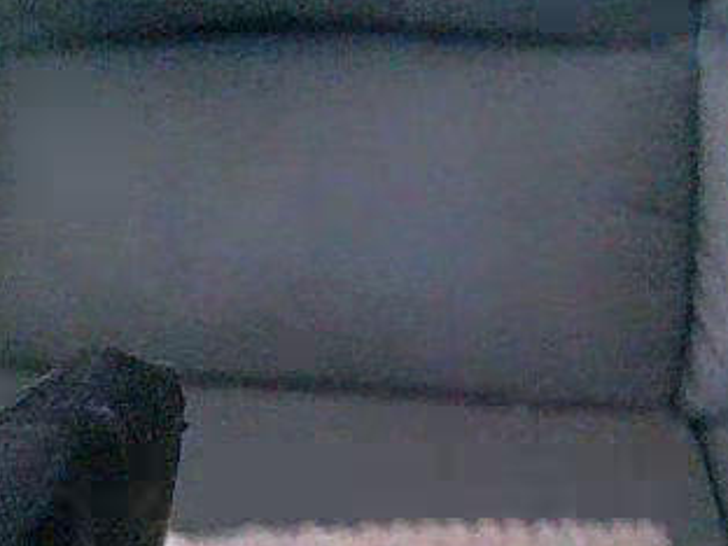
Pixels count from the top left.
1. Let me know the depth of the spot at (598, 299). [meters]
0.649
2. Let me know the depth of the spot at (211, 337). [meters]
0.670
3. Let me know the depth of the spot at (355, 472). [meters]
0.576
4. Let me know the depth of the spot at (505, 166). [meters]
0.657
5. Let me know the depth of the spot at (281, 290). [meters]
0.661
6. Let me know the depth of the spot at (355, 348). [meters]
0.656
